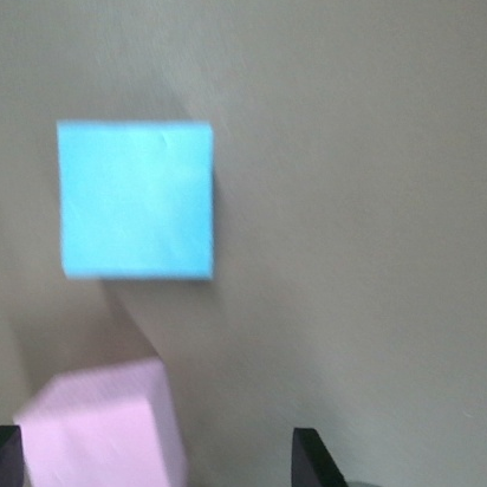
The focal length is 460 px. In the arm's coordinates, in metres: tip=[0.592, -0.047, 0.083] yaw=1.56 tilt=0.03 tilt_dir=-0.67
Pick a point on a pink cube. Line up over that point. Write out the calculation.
Pink cube: at (104, 452)
Going straight down, the gripper lands at: (165, 402)
Offset right in the picture ≈ -0.025 m
Offset up in the picture ≈ -0.014 m
Picture right, in the arm's axes = (cos(yaw), sin(yaw)) = (cos(1.56), sin(1.56)) = (0.011, 1.000)
Picture up, in the arm's axes = (-sin(yaw), cos(yaw)) = (-1.000, 0.011)
Move = offset right × picture right + offset up × picture up = -0.025 × (0.011, 1.000) + (-0.014) × (-1.000, 0.011) = (0.014, -0.025) m
New position = tip + move = (0.592, -0.047) + (0.014, -0.025) = (0.606, -0.072) m
Length of the move = √(0.014² + (-0.025)²) = 0.029 m
Lined up before the move (within 0.02 m)? 0.029 ≥ 0.02, so no
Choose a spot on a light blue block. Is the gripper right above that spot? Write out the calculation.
Light blue block: at (136, 177)
Going straight down, the gripper lands at: (165, 402)
Offset right in the picture ≈ -0.008 m
Offset up in the picture ≈ 0.101 m
Picture right, in the arm's axes = (cos(yaw), sin(yaw)) = (cos(1.56), sin(1.56)) = (0.011, 1.000)
Picture up, in the arm's axes = (-sin(yaw), cos(yaw)) = (-1.000, 0.011)
Move = offset right × picture right + offset up × picture up = -0.008 × (0.011, 1.000) + 0.101 × (-1.000, 0.011) = (-0.101, -0.007) m
New position = tip + move = (0.592, -0.047) + (-0.101, -0.007) = (0.491, -0.054) m
Length of the move = √((-0.101)² + (-0.007)²) = 0.101 m
Lined up (within 0.02 m)? 0.101 ≥ 0.02, so no
